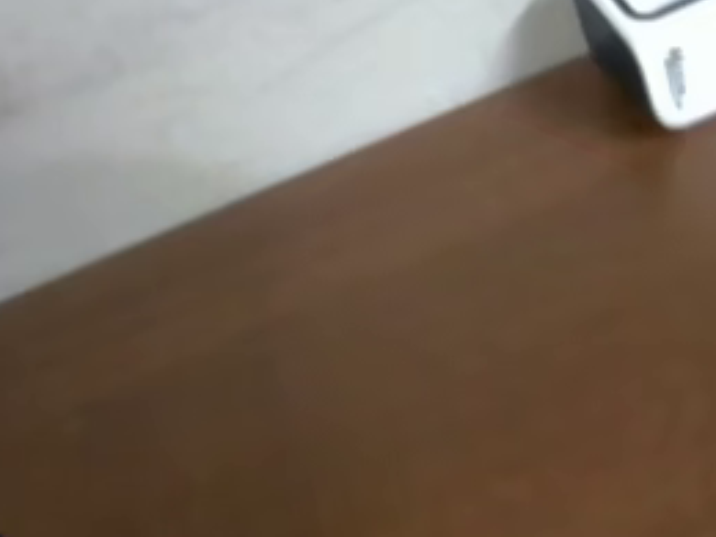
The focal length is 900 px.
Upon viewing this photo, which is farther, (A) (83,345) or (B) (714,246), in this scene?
(A) (83,345)

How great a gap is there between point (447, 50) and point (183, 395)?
0.293 metres

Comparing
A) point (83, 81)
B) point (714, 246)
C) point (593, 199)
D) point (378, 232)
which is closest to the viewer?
point (714, 246)

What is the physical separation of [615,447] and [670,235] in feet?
0.453

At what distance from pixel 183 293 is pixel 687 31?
34.5cm

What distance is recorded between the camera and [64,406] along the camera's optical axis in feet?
1.772

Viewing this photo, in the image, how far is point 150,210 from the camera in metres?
0.652

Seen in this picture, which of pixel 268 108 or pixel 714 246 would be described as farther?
pixel 268 108

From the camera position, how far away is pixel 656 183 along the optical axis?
0.486 m

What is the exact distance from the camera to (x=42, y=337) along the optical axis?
0.611 metres

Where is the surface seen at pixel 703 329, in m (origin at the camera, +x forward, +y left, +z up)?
(0.391, -0.157, -0.028)

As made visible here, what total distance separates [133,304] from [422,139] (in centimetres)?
22.2

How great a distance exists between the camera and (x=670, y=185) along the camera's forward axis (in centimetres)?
47.9

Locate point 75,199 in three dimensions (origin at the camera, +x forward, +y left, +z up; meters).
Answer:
(0.638, 0.190, 0.047)

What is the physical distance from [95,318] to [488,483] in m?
0.326

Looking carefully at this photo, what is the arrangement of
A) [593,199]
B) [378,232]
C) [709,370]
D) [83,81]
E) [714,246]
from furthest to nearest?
1. [83,81]
2. [378,232]
3. [593,199]
4. [714,246]
5. [709,370]

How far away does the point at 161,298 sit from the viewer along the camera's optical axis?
0.592m

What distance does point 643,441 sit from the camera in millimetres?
359

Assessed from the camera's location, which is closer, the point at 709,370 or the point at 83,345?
the point at 709,370

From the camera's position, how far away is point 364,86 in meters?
0.623

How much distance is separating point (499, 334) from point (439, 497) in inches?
3.80

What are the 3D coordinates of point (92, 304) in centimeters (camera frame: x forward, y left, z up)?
(61.8, 17.3, -2.4)

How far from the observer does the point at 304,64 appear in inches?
23.93
